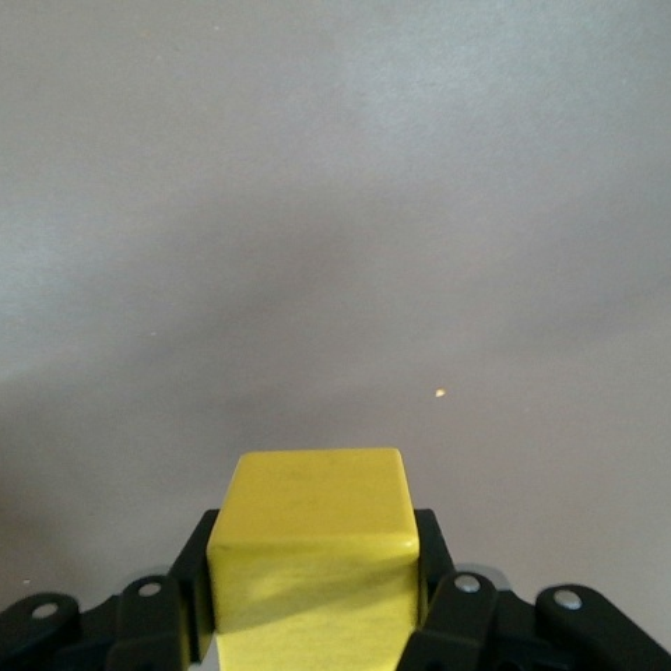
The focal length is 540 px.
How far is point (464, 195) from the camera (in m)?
0.29
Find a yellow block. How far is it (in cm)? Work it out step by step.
Position in the image: (313, 548)
Edge pixels: (208, 559), (417, 559)
Size in the image = 417 − 208 = 209 px
Actual size ≈ 5.0 cm
Depth = focal length × actual size ÷ size in the image = 540 × 5.0 ÷ 209 = 12.9 cm
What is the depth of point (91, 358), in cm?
32.0
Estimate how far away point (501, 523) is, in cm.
36.1
